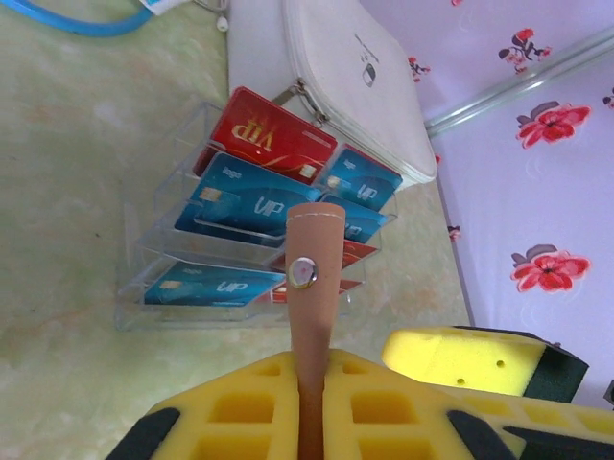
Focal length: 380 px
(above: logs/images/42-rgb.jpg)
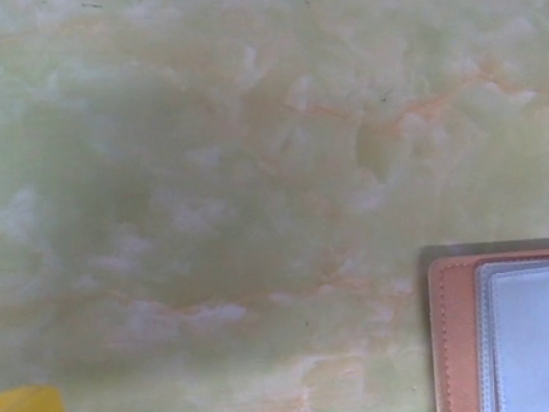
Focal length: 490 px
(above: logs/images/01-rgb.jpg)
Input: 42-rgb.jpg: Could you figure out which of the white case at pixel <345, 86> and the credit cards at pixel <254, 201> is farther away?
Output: The white case
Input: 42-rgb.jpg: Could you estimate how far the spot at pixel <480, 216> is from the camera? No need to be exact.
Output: 75 centimetres
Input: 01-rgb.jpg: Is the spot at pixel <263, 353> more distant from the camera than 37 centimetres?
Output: No
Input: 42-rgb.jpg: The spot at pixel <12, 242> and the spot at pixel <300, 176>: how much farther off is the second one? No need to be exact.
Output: 6 centimetres
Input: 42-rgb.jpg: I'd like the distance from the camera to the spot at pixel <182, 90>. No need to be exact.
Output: 32 centimetres
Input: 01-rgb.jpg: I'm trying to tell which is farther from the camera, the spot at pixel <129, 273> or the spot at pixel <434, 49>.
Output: The spot at pixel <434, 49>
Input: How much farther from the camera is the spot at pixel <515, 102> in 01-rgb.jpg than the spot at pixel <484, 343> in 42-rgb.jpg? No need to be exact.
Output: 3 centimetres
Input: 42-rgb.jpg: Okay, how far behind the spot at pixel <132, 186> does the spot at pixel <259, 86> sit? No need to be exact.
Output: 7 centimetres
